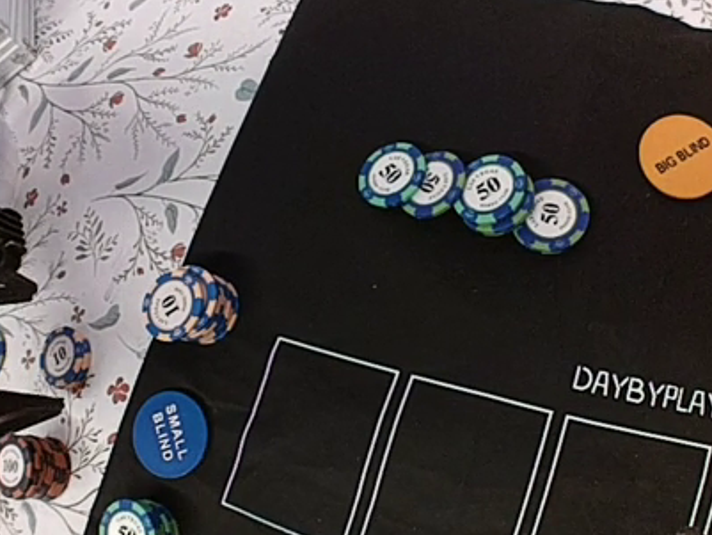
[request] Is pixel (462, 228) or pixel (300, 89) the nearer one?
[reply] pixel (462, 228)
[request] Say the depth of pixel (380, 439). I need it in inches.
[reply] 11 inches
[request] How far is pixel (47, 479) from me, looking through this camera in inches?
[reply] 13 inches
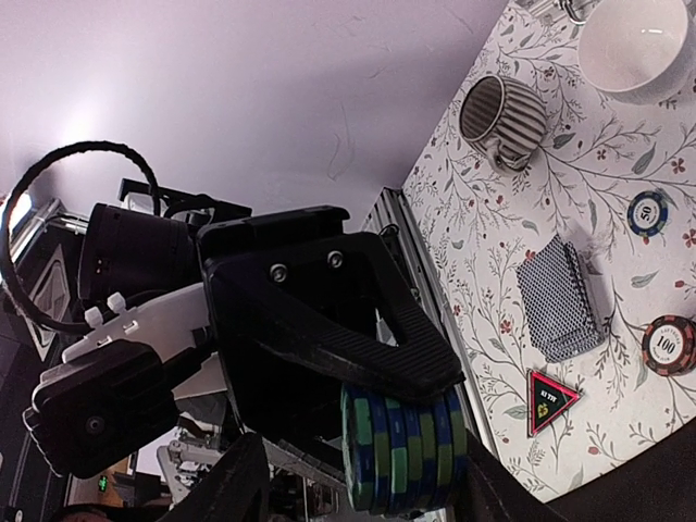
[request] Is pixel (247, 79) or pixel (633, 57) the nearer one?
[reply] pixel (633, 57)
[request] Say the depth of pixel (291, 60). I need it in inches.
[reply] 23 inches
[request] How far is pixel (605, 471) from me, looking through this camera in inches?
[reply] 8 inches
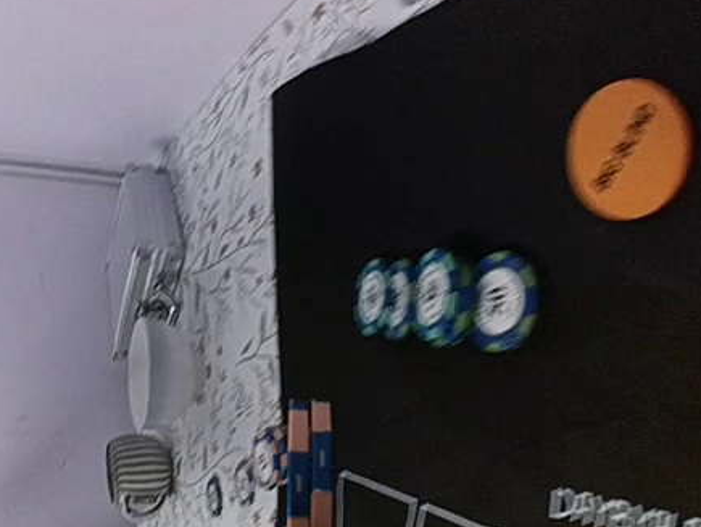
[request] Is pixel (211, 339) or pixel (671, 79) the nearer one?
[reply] pixel (671, 79)
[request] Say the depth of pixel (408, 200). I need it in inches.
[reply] 11 inches
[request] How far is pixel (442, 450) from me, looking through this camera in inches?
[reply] 9 inches
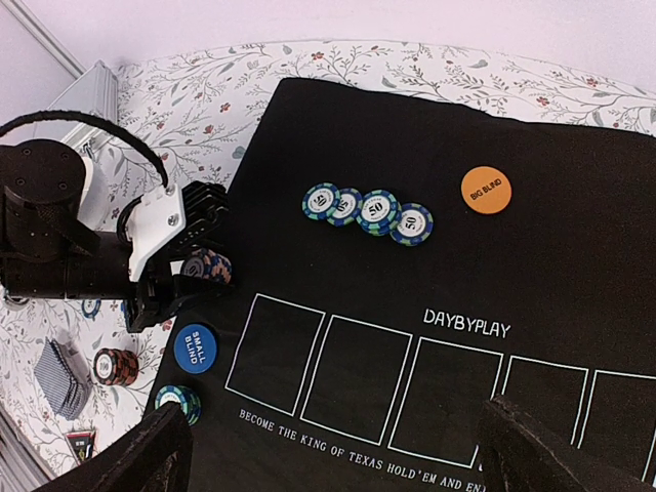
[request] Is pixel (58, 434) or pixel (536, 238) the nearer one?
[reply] pixel (536, 238)
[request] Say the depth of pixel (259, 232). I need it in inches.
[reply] 14 inches
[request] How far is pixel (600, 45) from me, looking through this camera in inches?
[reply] 11 inches
